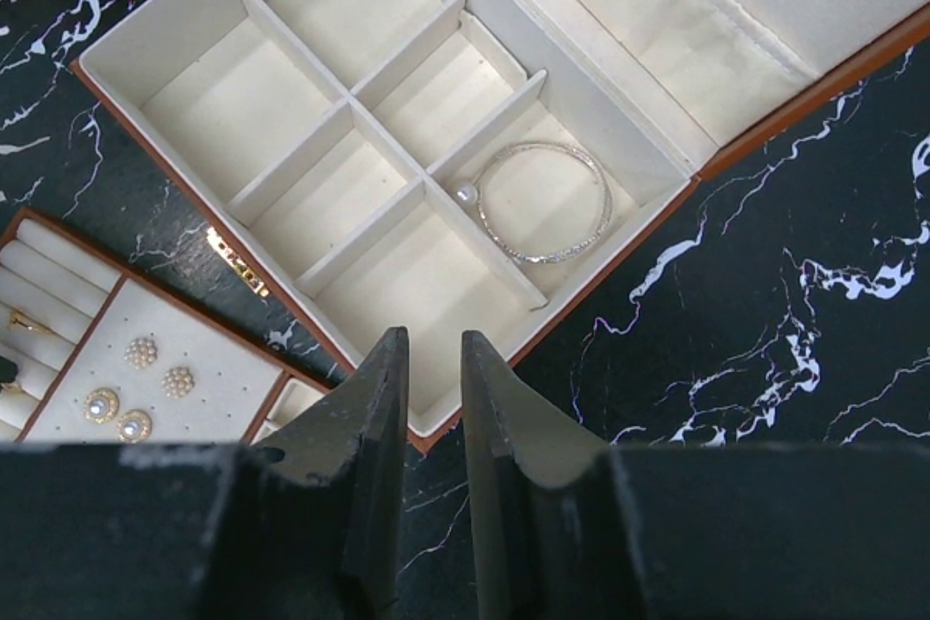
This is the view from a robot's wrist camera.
**fingertips to the brown box @ <172, 3>, forward component along the gripper's pointing direction only in inches? Reply in plain English. Not visible? Then just say "None".**
Measured along the approach axis, the fingertips are short of the brown box @ <172, 3> by 7.4 inches.

